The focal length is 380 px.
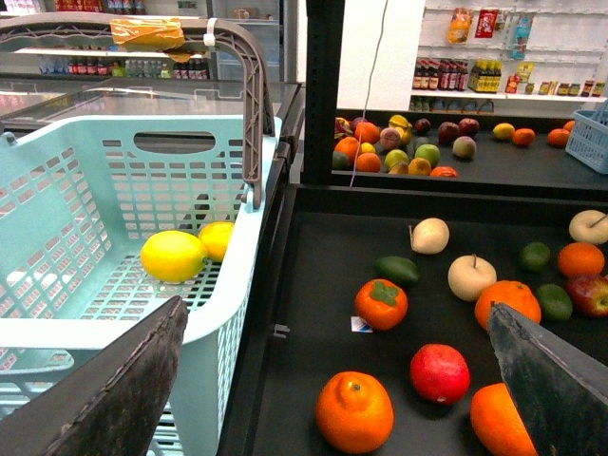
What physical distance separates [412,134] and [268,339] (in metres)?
1.278

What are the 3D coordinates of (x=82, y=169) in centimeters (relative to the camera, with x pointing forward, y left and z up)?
(48.1, 28.3, 7.9)

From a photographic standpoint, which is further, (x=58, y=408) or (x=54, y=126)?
(x=54, y=126)

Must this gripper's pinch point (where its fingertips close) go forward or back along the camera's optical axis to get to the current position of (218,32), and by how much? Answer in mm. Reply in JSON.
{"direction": "forward", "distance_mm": 166}

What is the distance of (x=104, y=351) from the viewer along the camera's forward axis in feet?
0.242

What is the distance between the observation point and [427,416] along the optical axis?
19.83 inches

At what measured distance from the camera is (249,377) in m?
0.486

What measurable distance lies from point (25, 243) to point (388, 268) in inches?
22.33

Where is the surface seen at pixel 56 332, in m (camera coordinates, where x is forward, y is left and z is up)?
(0.166, 0.109, -0.045)

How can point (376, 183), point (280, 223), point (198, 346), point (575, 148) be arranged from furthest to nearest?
point (575, 148)
point (376, 183)
point (280, 223)
point (198, 346)

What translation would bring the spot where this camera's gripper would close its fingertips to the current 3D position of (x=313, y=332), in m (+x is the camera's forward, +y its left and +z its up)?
(0.529, -0.009, -0.148)

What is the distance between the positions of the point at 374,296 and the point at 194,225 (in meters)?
0.309

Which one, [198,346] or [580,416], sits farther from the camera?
[198,346]

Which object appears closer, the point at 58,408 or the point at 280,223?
the point at 58,408

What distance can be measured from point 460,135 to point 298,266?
42.07 inches

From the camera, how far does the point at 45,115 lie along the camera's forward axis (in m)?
1.198

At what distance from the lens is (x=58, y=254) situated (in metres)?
0.429

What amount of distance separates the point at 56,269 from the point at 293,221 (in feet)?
1.696

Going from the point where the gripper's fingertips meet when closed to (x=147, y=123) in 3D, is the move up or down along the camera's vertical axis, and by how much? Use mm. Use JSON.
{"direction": "up", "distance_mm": 158}

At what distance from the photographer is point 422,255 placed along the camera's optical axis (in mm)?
834

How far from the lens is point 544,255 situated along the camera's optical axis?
0.782m

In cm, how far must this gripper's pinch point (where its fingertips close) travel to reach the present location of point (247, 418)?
39.6

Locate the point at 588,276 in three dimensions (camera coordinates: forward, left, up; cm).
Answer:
(68.8, -52.4, -8.3)

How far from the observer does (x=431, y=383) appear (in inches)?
19.64

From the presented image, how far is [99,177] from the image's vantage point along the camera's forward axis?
497mm

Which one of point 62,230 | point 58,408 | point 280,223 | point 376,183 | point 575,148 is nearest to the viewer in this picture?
point 58,408

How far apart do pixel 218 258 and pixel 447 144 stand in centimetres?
126.9
